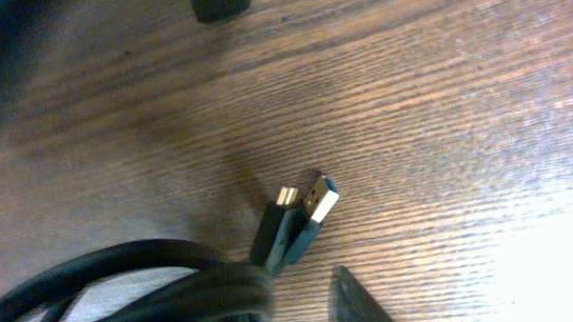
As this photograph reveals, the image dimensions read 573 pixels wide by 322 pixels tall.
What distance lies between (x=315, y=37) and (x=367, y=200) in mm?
63

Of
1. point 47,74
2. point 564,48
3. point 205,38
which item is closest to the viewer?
point 564,48

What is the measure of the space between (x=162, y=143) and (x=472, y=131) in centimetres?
12.0

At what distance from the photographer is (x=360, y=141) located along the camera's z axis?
12.3cm

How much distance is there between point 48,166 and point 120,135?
47 mm

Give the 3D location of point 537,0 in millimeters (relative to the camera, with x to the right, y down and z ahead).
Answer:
(78, -50, 105)

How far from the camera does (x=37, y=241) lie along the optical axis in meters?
0.17

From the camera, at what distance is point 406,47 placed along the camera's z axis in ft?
0.38

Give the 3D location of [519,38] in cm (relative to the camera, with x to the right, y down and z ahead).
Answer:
(7.4, -3.9, 10.7)

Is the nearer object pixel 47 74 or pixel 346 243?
pixel 346 243

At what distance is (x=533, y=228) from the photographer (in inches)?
4.30

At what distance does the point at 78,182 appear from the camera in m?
0.16

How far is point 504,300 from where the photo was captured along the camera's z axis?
4.44 inches

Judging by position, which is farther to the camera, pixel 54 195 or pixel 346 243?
pixel 54 195

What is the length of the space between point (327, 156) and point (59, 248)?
14.2cm

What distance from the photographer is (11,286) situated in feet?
0.59

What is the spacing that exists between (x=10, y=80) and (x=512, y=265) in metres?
0.24

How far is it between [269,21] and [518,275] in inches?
4.88

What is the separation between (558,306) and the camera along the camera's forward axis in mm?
109

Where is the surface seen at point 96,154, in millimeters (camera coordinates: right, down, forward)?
(-89, -3, 158)

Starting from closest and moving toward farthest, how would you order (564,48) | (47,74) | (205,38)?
1. (564,48)
2. (205,38)
3. (47,74)

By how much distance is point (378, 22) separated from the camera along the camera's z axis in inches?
4.67

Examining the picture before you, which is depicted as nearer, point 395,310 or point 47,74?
point 395,310
